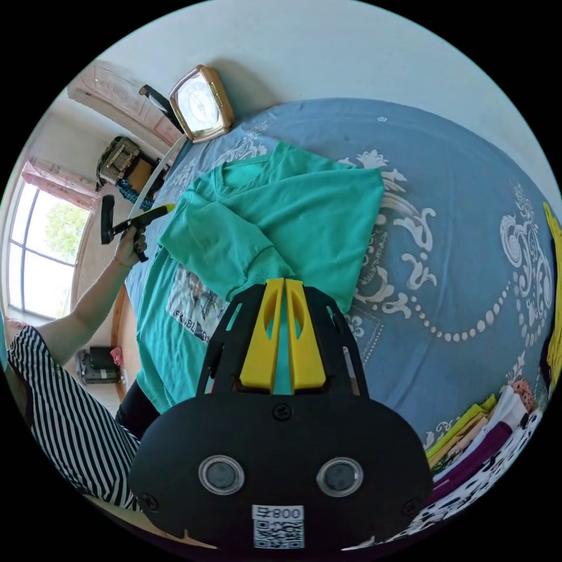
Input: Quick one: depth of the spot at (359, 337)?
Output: Roughly 20 centimeters from the viewpoint.
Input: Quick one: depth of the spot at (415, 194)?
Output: Roughly 19 centimeters from the viewpoint.
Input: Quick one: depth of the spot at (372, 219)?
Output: Roughly 20 centimeters from the viewpoint.
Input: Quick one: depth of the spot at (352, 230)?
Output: Roughly 22 centimeters from the viewpoint.
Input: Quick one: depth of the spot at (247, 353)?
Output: Roughly 7 centimeters from the viewpoint.
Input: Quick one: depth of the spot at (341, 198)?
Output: Roughly 23 centimeters from the viewpoint.
